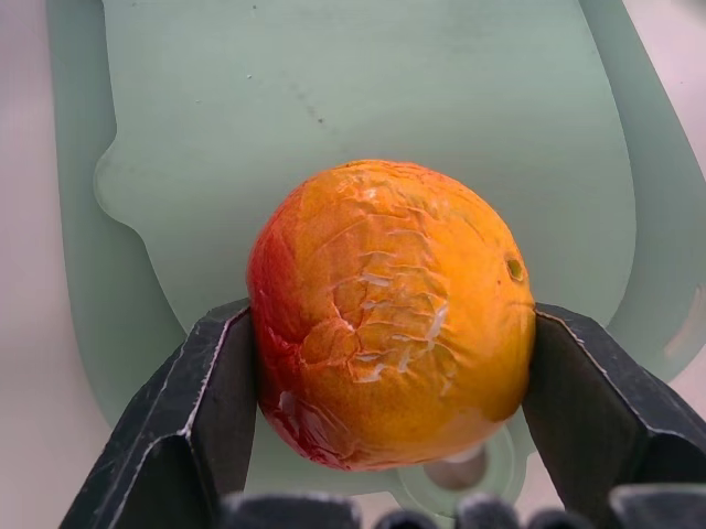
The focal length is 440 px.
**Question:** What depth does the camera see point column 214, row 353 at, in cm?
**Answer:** 7.0 centimeters

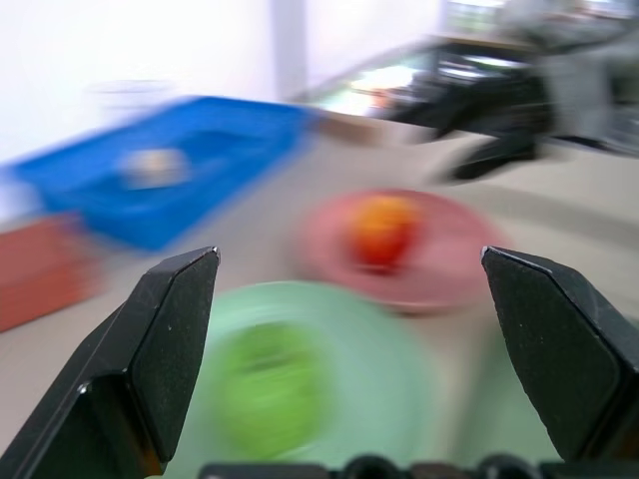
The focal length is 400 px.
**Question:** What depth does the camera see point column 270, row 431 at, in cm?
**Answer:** 19.5 centimeters

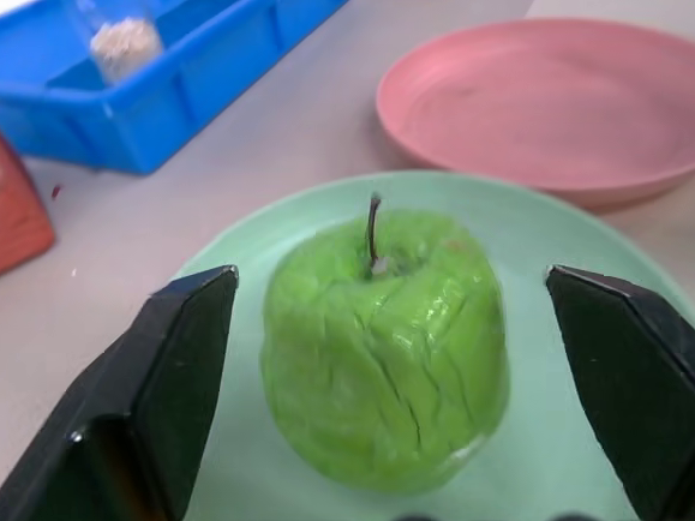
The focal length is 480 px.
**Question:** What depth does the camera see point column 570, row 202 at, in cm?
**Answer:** 20.5 centimeters

